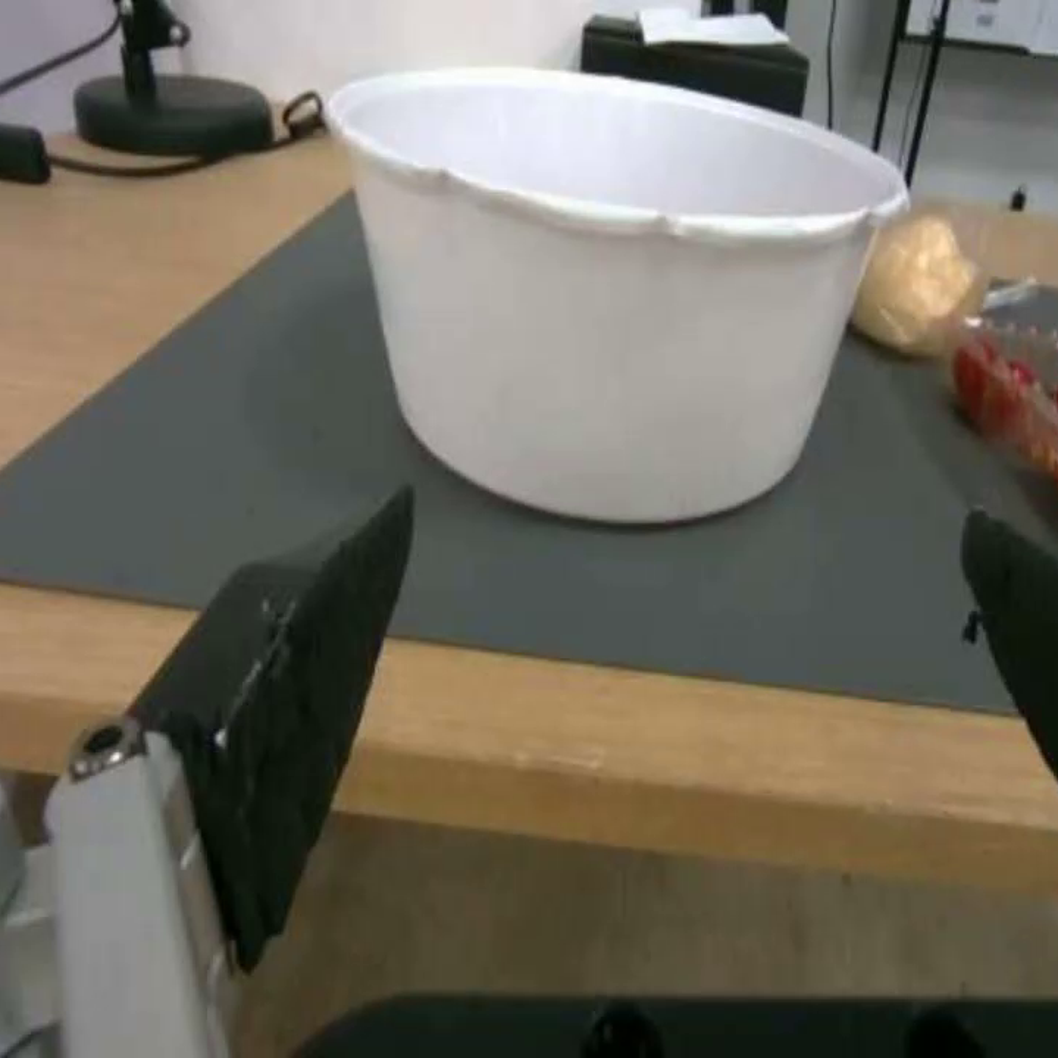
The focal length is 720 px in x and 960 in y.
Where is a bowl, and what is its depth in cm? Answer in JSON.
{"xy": [607, 310], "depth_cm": 21.9}
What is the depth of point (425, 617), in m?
0.228
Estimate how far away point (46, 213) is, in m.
0.427
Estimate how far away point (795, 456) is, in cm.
30.4
